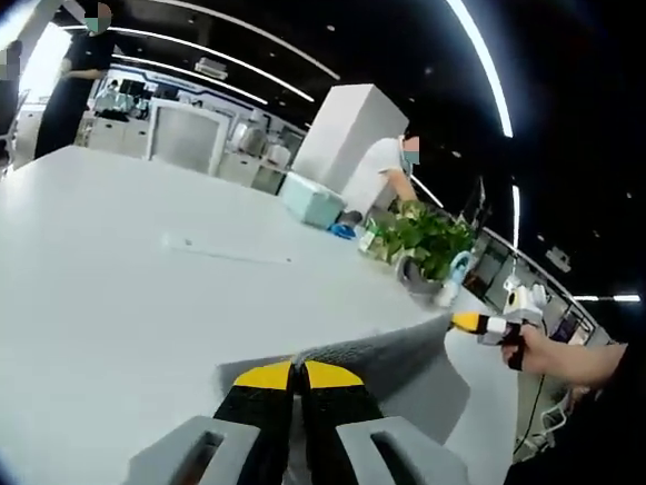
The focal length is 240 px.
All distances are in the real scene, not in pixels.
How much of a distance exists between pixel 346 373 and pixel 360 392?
16 millimetres

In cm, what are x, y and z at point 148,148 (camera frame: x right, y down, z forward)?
(-86.3, -49.2, 87.7)

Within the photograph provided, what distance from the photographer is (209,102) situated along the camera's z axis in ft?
16.120

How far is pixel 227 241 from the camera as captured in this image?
40.9 cm

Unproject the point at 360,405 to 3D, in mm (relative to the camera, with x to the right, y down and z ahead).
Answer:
(14, 57, 68)

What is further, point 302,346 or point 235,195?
point 235,195

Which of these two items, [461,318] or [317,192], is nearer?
[461,318]

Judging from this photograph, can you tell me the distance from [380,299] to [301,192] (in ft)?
1.617

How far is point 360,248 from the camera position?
0.838 m

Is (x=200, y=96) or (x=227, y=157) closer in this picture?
(x=227, y=157)

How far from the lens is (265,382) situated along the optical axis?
8.2 centimetres

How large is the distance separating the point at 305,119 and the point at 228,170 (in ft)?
13.510

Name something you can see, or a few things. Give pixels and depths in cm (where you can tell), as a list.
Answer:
- white table (128, 274): 20.3 cm
- grey towel (389, 357)
- pale green box (315, 199): 79.7 cm
- potted plant (428, 243): 72.5 cm

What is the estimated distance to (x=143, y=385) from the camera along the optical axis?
4.51 inches

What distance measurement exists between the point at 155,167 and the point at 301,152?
345.3 cm

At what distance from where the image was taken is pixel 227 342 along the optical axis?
0.209 meters

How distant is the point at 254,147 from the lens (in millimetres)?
3188

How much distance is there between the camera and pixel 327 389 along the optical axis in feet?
0.258
